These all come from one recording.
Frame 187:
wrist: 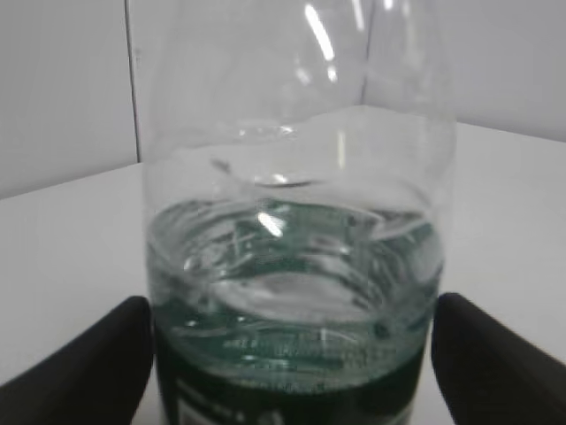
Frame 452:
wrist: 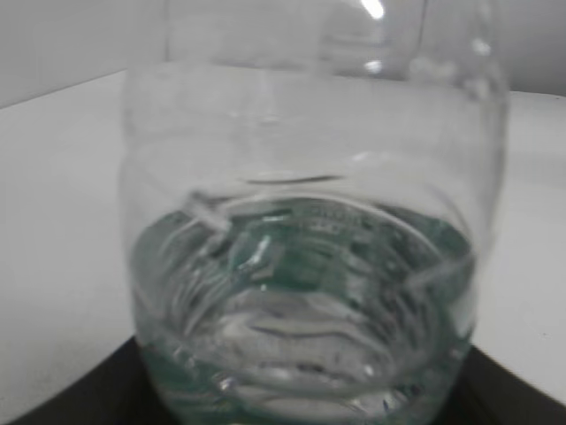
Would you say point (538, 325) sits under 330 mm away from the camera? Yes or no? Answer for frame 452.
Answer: Yes.
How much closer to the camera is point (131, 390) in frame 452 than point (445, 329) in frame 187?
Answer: 34 mm.
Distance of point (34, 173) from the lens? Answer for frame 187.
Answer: ~330 mm.
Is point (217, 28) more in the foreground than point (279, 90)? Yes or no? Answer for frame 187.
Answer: Yes.
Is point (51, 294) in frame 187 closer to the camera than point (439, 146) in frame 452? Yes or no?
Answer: Yes.
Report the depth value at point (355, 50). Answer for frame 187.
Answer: ~635 mm.
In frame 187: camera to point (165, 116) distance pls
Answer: ~408 mm.
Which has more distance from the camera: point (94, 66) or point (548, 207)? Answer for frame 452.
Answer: Point (94, 66).
